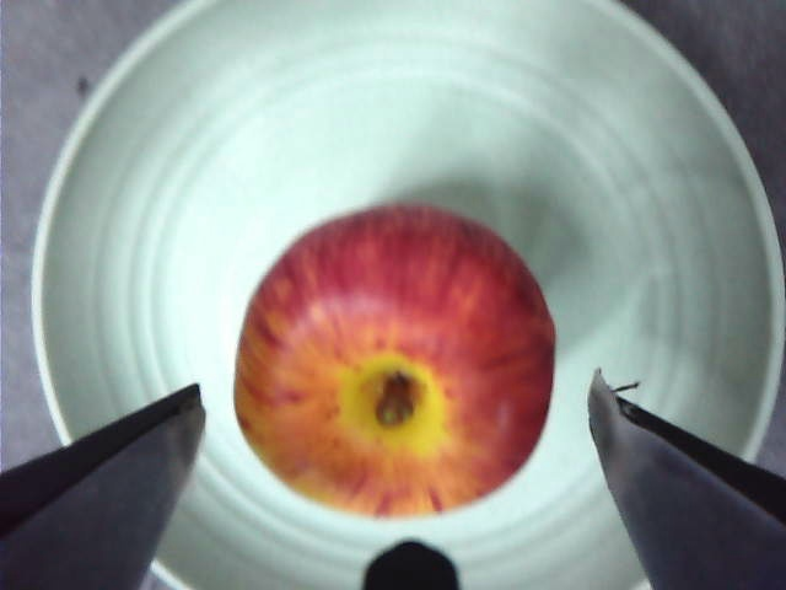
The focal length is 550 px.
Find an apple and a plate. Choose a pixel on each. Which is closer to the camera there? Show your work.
Apple: at (394, 375), depth ≈ 10.8 cm
Plate: at (547, 119), depth ≈ 15.1 cm
Comparison: 10.8 < 15.1
Answer: apple
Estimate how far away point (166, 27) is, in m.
0.143
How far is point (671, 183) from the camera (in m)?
0.144
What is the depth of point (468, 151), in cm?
16.0
